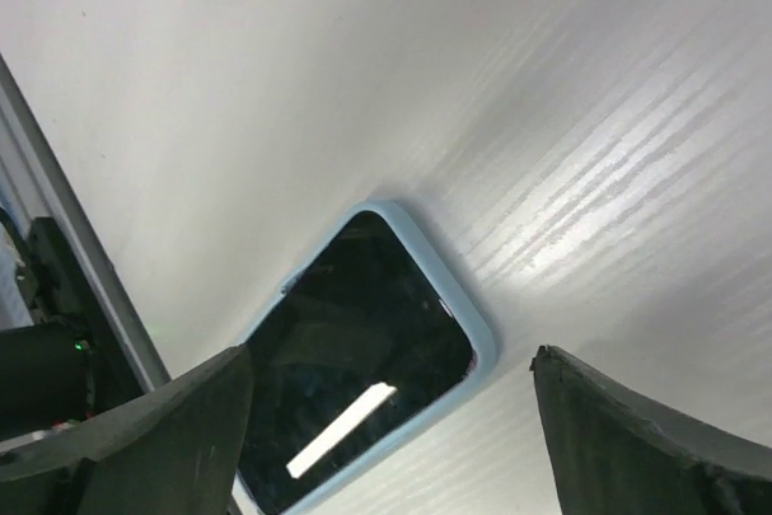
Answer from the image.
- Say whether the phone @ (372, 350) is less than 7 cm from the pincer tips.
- yes
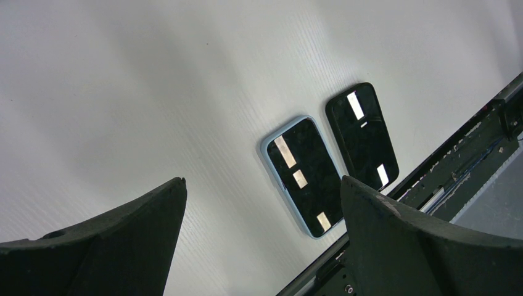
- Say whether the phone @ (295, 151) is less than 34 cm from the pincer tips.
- yes
